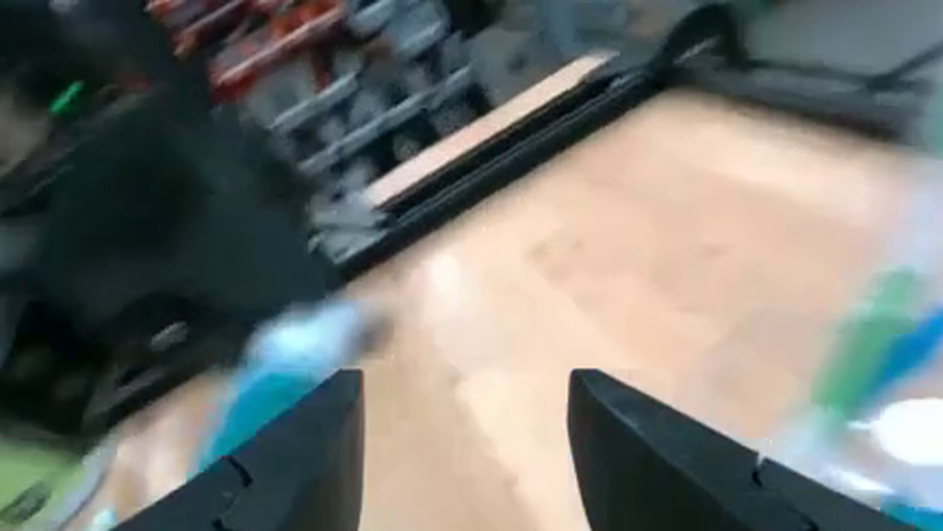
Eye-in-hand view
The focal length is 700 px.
- Would you say the white cap at pixel (937, 434) is left or right of the gripper?
- The answer is right.
- how much up/down does the arm need to go, in the gripper's frame, to face the white cap at pixel (937, 434) straight on
- Offset is 4.4 cm down.
- tcp to the white cap at pixel (937, 434) along the approach axis, how far
- Approximately 5.5 cm.
